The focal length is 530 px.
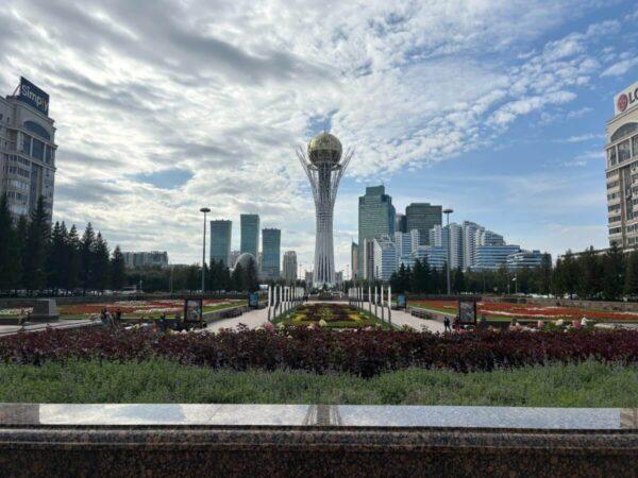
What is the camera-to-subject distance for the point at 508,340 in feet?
35.2

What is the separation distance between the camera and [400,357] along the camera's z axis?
364 inches

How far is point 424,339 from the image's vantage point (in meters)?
10.6

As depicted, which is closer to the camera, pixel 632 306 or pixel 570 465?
pixel 570 465

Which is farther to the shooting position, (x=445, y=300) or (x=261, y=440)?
(x=445, y=300)

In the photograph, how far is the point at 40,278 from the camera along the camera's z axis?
51.5 m

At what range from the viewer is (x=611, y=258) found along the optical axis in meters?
52.2

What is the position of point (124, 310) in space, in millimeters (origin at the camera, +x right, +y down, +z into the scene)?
(-13710, 5071, 37250)

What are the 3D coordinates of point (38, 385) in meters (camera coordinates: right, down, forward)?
(-3.59, 1.87, 6.75)

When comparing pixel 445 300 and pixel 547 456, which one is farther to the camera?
pixel 445 300

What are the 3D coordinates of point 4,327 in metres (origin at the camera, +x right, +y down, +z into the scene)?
(-13.93, 3.94, 23.38)

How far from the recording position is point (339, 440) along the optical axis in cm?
371

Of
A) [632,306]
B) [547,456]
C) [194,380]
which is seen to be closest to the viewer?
[547,456]

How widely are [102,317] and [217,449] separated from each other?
67.0ft

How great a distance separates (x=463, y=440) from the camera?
12.1ft

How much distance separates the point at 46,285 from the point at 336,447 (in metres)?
61.7

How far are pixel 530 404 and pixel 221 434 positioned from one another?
3.50m

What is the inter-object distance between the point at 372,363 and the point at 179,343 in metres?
3.60

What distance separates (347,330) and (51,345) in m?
6.08

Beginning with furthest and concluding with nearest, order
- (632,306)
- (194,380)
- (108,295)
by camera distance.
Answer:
(108,295), (632,306), (194,380)

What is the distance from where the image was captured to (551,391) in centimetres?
634

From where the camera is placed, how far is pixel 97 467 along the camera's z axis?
3.79 metres

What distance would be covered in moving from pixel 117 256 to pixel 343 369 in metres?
72.8
